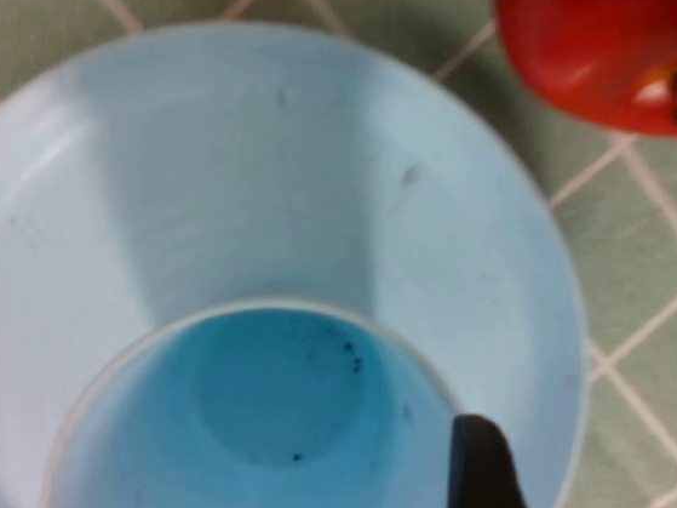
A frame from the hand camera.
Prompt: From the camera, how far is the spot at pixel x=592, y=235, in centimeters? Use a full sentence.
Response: The distance between the lens and the spot at pixel x=592, y=235 is 23.4 cm.

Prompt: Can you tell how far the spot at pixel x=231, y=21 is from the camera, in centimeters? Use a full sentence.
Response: From the lens, the spot at pixel x=231, y=21 is about 20.6 cm away.

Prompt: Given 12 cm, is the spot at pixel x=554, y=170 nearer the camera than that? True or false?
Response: false

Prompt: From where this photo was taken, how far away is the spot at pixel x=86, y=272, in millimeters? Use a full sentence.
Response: The camera is separated from the spot at pixel x=86, y=272 by 207 mm.

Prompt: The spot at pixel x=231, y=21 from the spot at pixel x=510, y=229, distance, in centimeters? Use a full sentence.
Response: The distance of the spot at pixel x=231, y=21 from the spot at pixel x=510, y=229 is about 9.8 cm.

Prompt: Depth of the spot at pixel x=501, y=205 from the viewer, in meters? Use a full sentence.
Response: The spot at pixel x=501, y=205 lies at roughly 0.207 m from the camera.

